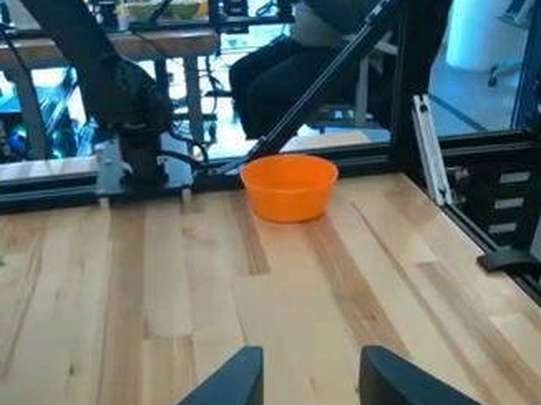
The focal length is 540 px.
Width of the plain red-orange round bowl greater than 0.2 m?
No

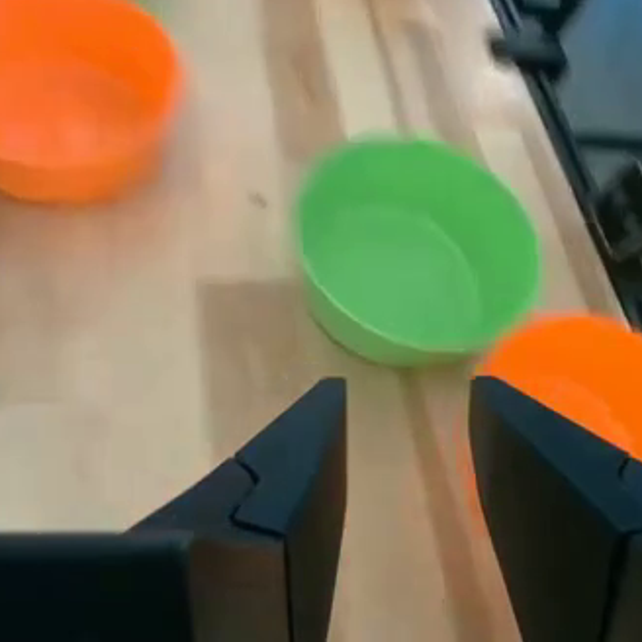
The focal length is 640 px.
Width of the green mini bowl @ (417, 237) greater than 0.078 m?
Yes

